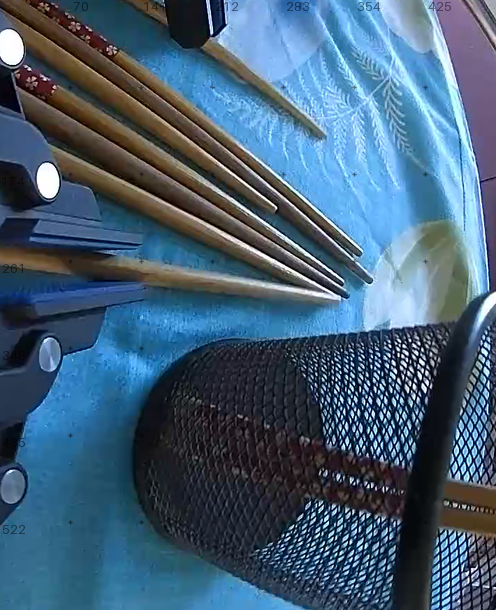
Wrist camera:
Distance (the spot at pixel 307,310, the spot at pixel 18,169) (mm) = 134
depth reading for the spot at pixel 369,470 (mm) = 69
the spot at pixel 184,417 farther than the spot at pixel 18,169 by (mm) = 49
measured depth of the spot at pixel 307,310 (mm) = 181
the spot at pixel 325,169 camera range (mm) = 203
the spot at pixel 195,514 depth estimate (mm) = 104
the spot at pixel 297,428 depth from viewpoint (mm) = 87
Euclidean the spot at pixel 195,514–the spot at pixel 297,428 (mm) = 43
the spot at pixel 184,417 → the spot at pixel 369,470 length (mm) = 62
